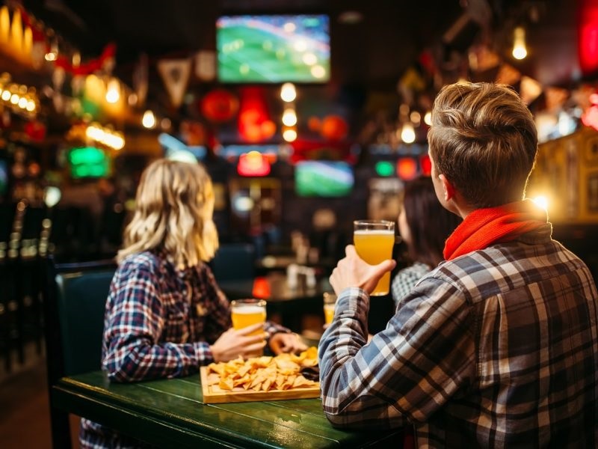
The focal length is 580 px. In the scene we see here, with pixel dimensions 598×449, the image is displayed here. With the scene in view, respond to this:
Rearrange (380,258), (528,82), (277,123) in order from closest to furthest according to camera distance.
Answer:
1. (380,258)
2. (528,82)
3. (277,123)

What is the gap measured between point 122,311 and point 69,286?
18.5 inches

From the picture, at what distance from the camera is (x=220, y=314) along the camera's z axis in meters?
2.32

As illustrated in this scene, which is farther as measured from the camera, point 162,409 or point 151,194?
point 151,194

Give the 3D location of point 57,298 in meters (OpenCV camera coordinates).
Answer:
(-0.87, 0.27, 2.09)

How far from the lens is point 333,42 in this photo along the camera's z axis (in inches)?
280

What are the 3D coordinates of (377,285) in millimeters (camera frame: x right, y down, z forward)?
(213, 164, 1563)

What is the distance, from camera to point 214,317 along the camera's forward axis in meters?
2.31

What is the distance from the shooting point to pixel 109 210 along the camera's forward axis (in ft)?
26.3

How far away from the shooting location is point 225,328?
233 cm

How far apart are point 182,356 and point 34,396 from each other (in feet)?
10.6

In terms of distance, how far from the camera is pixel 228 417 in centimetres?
138

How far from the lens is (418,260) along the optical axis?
2402mm

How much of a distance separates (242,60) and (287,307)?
3037mm

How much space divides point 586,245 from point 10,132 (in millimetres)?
8836

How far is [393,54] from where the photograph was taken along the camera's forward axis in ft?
25.0

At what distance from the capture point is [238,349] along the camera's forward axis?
6.02ft

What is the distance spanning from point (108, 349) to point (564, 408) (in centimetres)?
131

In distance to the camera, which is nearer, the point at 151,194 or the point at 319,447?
the point at 319,447

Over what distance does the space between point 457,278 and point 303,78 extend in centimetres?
498

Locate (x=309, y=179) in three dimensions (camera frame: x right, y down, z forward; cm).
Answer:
(34, -144, 1839)

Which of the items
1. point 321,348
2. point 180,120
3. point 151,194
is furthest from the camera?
point 180,120
